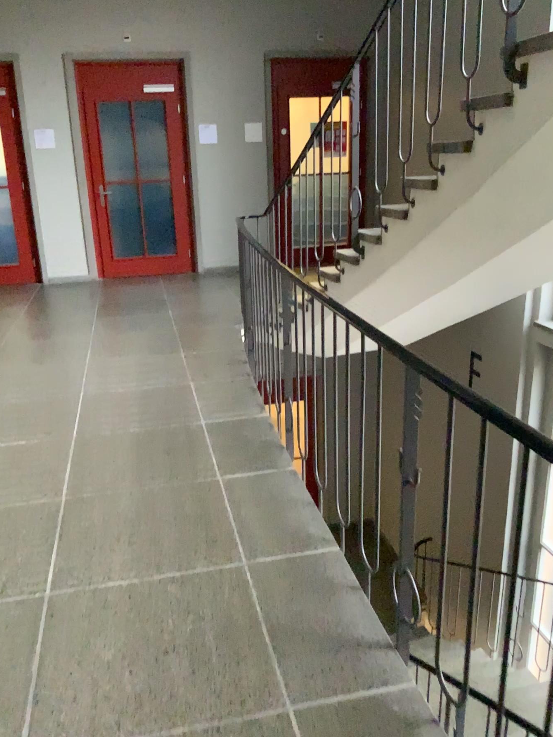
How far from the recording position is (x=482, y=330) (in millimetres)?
4655

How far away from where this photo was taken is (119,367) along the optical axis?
15.2ft

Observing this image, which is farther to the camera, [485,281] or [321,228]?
[321,228]

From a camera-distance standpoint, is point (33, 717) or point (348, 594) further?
point (348, 594)

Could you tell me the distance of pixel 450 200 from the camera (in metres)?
2.97

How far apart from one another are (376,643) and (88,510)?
135cm

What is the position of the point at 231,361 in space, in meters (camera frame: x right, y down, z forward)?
(-0.32, -0.05, 4.71)

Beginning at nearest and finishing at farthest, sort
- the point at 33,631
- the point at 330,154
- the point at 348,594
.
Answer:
the point at 33,631
the point at 348,594
the point at 330,154

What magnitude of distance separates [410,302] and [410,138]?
1204 millimetres

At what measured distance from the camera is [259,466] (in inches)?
124

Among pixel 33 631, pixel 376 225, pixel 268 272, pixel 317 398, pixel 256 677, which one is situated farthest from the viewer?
pixel 376 225

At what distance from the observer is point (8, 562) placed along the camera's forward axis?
2.43 m

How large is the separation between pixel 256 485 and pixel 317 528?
0.45 meters

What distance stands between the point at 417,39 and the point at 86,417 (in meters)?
2.62

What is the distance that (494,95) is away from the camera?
2.54 m

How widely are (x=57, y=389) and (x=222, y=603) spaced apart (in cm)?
245

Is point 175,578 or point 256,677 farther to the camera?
point 175,578

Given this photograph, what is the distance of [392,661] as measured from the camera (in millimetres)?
1942

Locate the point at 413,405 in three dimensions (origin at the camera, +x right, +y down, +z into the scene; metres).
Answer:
(0.37, 0.10, 1.77)

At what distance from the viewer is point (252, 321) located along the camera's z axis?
3518 millimetres

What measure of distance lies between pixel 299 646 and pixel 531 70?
6.72 feet

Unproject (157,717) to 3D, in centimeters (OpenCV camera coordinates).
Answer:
(-32, 92, 175)

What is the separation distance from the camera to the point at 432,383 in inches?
68.3
